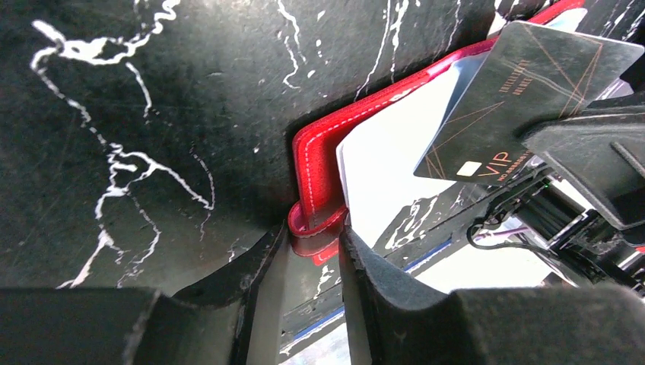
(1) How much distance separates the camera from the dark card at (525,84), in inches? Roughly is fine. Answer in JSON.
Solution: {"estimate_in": 5}
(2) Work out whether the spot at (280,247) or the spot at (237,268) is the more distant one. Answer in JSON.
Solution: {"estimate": "spot at (280,247)"}
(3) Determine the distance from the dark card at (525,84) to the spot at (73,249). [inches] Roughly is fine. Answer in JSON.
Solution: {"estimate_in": 7}
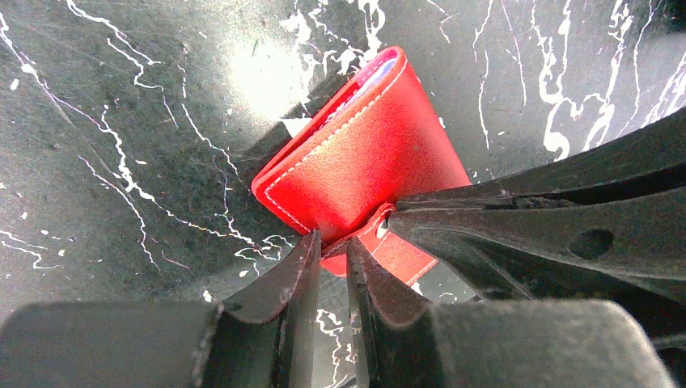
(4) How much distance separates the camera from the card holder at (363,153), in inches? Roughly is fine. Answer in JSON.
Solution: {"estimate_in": 5}
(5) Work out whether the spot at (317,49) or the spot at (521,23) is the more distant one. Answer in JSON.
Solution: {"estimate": "spot at (521,23)"}
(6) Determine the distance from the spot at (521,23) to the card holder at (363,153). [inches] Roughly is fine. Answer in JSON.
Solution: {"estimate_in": 4}
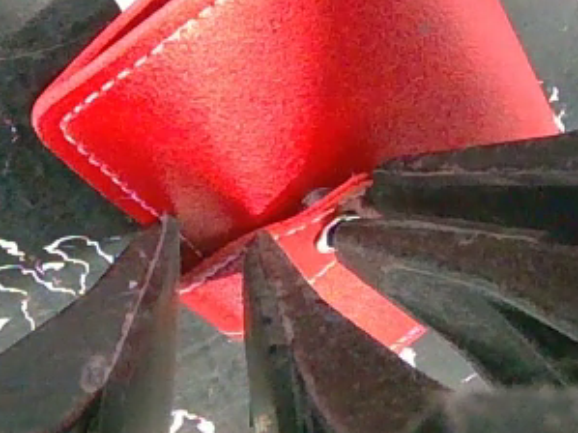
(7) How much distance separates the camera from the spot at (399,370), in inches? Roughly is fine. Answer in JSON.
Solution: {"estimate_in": 3}
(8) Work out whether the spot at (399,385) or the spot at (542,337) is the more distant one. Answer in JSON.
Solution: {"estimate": "spot at (542,337)"}
